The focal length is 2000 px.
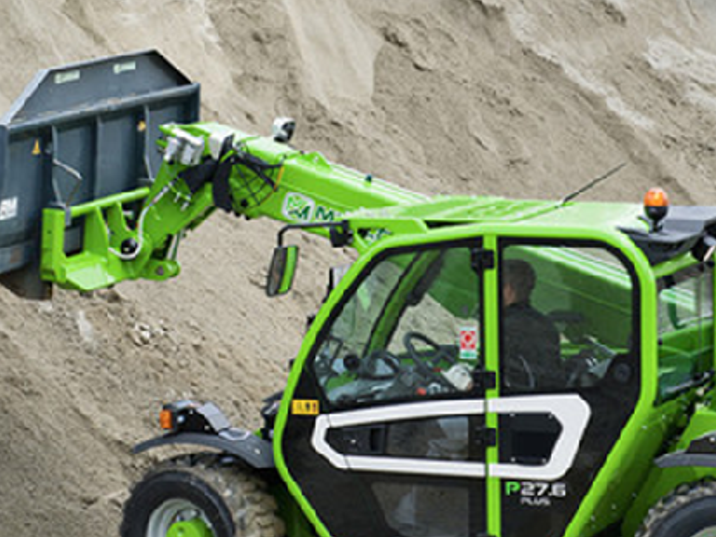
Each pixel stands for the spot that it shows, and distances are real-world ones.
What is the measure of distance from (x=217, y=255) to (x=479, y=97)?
7231 millimetres

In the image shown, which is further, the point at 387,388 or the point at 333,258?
the point at 333,258

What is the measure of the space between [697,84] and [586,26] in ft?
5.10

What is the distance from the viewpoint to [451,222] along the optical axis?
9333 mm

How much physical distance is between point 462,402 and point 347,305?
0.71 metres

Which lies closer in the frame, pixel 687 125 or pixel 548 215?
pixel 548 215

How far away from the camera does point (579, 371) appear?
8.89m

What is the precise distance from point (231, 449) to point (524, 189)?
483 inches

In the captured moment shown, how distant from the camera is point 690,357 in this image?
30.6ft

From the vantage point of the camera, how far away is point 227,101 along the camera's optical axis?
1898 centimetres

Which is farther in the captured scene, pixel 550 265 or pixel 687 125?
pixel 687 125

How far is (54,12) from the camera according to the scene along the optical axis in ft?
58.2

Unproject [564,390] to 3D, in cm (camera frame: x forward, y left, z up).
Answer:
(888, -92, -54)

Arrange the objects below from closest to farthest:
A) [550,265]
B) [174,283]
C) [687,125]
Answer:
1. [550,265]
2. [174,283]
3. [687,125]

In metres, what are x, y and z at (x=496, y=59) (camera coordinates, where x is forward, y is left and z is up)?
(23.09, -1.60, 2.41)

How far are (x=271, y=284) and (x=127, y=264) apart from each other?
1813 millimetres

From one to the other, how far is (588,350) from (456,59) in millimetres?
14001

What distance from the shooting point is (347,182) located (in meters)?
10.1

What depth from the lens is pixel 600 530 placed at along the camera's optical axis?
9141mm

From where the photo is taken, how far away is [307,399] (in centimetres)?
936

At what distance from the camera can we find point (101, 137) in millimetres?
10900

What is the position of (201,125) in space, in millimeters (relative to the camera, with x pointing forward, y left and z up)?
(10596, 826, 757)

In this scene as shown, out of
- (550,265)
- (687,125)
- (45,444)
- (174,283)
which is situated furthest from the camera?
(687,125)
